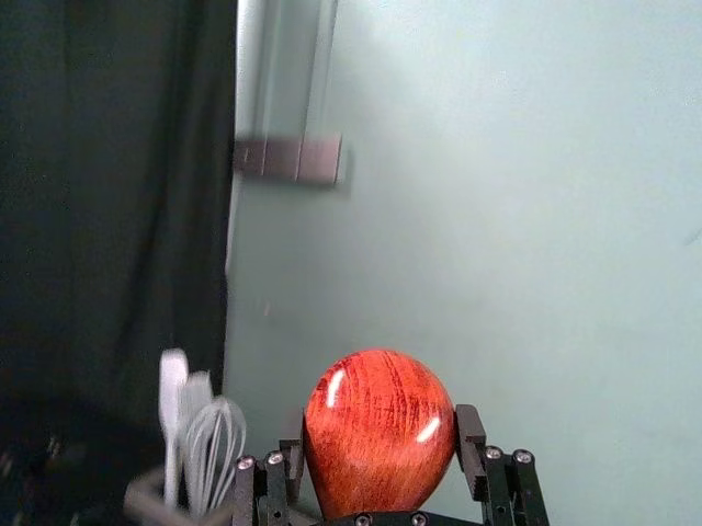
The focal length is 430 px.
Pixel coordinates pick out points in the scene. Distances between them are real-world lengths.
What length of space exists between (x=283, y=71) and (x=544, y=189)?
22.84 inches

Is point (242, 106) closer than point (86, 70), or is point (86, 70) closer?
point (86, 70)

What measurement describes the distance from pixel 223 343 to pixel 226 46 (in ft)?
2.14

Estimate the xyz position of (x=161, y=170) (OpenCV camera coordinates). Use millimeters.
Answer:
(-377, -188, 859)

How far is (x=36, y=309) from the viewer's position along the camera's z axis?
2.494 ft

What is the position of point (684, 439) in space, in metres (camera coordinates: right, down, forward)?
(0.506, 0.267, 0.648)

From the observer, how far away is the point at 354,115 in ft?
2.80

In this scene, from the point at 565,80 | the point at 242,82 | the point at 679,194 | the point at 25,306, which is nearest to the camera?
the point at 679,194

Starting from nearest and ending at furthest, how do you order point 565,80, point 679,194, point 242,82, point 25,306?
point 679,194
point 565,80
point 25,306
point 242,82

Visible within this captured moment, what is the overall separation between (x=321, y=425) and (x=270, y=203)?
2.777ft

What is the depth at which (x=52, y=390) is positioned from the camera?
808mm

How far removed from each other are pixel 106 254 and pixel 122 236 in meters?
0.04

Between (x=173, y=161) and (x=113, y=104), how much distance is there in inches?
5.77

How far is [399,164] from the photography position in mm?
821

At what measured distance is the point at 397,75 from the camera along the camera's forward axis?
2.658 feet

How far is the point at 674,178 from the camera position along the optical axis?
642 mm

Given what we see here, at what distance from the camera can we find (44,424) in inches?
28.57

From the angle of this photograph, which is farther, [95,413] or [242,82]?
[242,82]

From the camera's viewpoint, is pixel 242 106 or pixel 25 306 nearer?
pixel 25 306

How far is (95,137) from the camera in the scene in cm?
76.5

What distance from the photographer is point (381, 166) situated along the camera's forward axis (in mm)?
836

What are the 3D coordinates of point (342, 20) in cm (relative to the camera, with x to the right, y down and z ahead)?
(-1.5, -48.4, 85.1)

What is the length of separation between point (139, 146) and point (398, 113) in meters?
0.49
